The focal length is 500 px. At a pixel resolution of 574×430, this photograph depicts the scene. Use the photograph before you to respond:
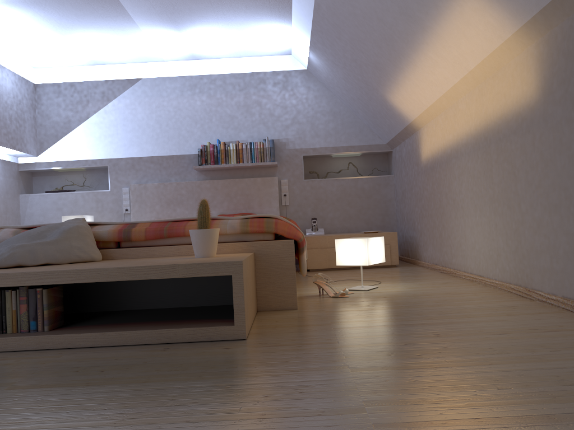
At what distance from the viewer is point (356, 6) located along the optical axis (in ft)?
11.4

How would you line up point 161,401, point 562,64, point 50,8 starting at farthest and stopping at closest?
point 50,8, point 562,64, point 161,401

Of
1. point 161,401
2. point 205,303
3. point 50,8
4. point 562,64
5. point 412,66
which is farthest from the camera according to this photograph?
point 50,8

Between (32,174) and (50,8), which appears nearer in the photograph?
(50,8)

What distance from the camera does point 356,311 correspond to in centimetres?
242

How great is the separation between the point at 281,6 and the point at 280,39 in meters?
0.76

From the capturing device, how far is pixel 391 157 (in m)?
5.69

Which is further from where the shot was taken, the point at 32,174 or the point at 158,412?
the point at 32,174

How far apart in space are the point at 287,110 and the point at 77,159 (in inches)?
96.3

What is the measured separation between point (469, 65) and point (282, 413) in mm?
2513

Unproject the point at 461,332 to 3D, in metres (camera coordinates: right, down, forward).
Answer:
(0.65, 0.44, 1.85)

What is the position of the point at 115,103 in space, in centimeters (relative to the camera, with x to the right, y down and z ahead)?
(-194, -126, 564)

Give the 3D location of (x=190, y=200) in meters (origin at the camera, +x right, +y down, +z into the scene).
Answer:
(-1.07, -0.16, 5.51)

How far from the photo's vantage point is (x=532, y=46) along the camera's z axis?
2376 mm

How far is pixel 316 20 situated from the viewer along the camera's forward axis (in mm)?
4236

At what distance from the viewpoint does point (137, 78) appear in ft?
18.5

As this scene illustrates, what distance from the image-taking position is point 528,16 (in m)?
2.24

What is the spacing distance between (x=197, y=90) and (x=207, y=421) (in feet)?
16.3

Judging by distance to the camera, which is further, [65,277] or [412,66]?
[412,66]

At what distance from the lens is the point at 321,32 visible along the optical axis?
4377mm

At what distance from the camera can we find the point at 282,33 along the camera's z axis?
5020 mm

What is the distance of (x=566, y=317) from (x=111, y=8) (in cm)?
410

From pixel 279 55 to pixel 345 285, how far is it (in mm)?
3197
